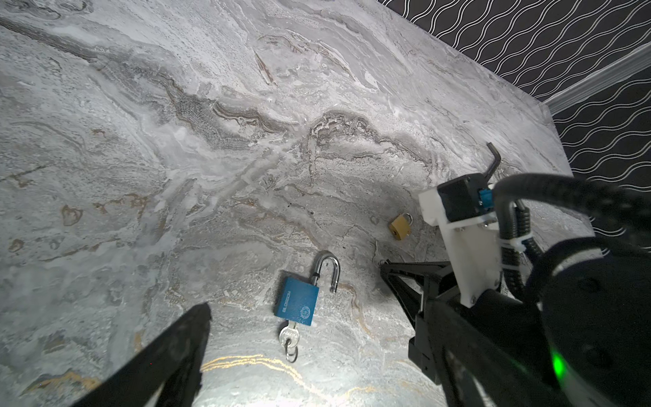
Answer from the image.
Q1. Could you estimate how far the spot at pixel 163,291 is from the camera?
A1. 19.4 cm

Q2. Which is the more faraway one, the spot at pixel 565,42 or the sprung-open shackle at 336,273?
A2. the spot at pixel 565,42

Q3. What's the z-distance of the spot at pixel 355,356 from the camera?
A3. 24.0 cm

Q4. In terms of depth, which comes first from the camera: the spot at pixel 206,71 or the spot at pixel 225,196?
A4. the spot at pixel 225,196

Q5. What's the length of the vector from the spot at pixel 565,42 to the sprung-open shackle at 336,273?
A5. 80.3 cm

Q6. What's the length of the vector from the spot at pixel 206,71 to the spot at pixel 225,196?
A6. 14.8 cm

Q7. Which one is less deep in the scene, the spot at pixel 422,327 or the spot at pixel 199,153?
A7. the spot at pixel 422,327

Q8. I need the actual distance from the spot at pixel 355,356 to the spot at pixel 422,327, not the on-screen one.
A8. 8.2 cm

